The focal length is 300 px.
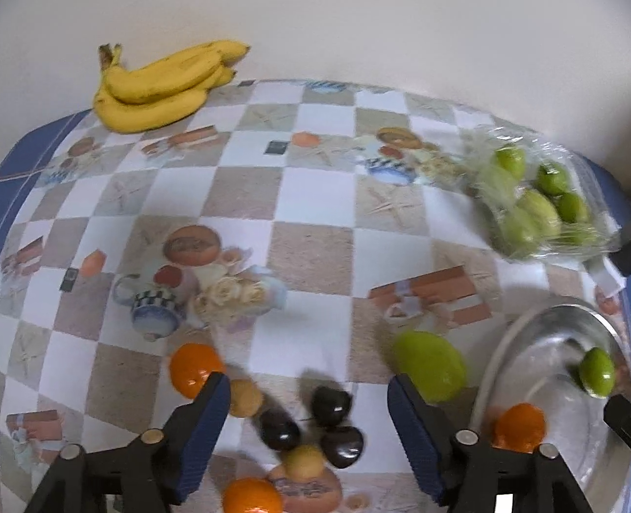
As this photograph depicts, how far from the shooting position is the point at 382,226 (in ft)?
0.824

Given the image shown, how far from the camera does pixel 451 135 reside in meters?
0.324

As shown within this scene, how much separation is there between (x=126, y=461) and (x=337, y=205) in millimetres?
239

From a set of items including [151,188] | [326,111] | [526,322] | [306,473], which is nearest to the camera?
[306,473]

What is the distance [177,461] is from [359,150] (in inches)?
11.84

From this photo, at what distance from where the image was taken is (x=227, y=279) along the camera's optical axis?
0.223 meters

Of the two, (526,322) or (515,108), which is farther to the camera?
(515,108)

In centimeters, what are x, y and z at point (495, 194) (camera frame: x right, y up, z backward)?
(16.0, 6.0, -23.2)

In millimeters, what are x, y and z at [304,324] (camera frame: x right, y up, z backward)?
(-7, -48, -208)

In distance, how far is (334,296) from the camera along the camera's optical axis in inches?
8.61

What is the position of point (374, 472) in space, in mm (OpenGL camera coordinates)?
(40, -139, -158)

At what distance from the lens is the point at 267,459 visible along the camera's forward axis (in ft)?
0.527

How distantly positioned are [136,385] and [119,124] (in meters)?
0.327

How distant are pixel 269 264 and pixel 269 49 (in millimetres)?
317

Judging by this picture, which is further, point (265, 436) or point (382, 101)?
point (382, 101)

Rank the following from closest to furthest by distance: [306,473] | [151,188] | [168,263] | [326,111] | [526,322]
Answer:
[306,473], [526,322], [168,263], [151,188], [326,111]

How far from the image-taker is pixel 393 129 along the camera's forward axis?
0.322 metres

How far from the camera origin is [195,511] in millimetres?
136

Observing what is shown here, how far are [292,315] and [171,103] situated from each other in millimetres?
303

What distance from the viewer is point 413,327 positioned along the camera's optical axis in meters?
0.208

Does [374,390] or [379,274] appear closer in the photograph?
[374,390]

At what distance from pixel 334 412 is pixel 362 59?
412 millimetres

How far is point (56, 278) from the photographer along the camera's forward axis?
219 mm
